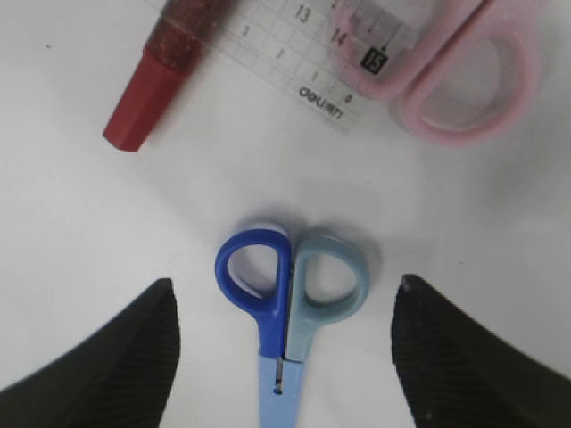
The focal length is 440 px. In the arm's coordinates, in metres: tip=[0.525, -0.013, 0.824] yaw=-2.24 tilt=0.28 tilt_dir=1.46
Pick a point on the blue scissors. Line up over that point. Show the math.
Blue scissors: pixel (288, 316)
Where the gripper would land: (302, 225)
Offset right in the image ≈ -0.003 m
Offset up in the image ≈ -0.035 m
Image right, in the arm's axes = (cos(yaw), sin(yaw)) = (cos(-2.24), sin(-2.24)) = (-0.620, -0.784)
Image up, in the arm's axes = (-sin(yaw), cos(yaw)) = (0.784, -0.620)
Move = offset right × image right + offset up × image up = -0.003 × (-0.620, -0.784) + (-0.035) × (0.784, -0.620) = (-0.026, 0.024) m
Goal = tip + move = (0.525, -0.013) + (-0.026, 0.024) = (0.499, 0.011) m
Distance to move = √((-0.026)² + 0.024²) = 0.035 m
Lined up already (within 0.02 m)? 0.035 ≥ 0.02, so no
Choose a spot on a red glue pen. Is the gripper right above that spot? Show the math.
Red glue pen: pixel (187, 24)
Where the gripper would land: (302, 225)
Offset right in the image ≈ -0.030 m
Offset up in the image ≈ 0.063 m
Image right, in the arm's axes = (cos(yaw), sin(yaw)) = (cos(-2.24), sin(-2.24)) = (-0.620, -0.784)
Image up, in the arm's axes = (-sin(yaw), cos(yaw)) = (0.784, -0.620)
Move = offset right × image right + offset up × image up = -0.030 × (-0.620, -0.784) + 0.063 × (0.784, -0.620) = (0.068, -0.016) m
Goal = tip + move = (0.525, -0.013) + (0.068, -0.016) = (0.593, -0.029) m
Distance to move = √(0.068² + (-0.016)²) = 0.070 m
Lined up (within 0.02 m)? 0.070 ≥ 0.02, so no
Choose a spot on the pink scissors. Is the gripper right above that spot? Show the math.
Pink scissors: pixel (467, 22)
Where the gripper would land: (302, 225)
Offset right in the image ≈ 0.038 m
Offset up in the image ≈ 0.065 m
Image right, in the arm's axes = (cos(yaw), sin(yaw)) = (cos(-2.24), sin(-2.24)) = (-0.620, -0.784)
Image up, in the arm's axes = (-sin(yaw), cos(yaw)) = (0.784, -0.620)
Move = offset right × image right + offset up × image up = 0.038 × (-0.620, -0.784) + 0.065 × (0.784, -0.620) = (0.027, -0.070) m
Goal = tip + move = (0.525, -0.013) + (0.027, -0.070) = (0.552, -0.083) m
Distance to move = √(0.027² + (-0.070)²) = 0.075 m
Lined up (within 0.02 m)? 0.075 ≥ 0.02, so no
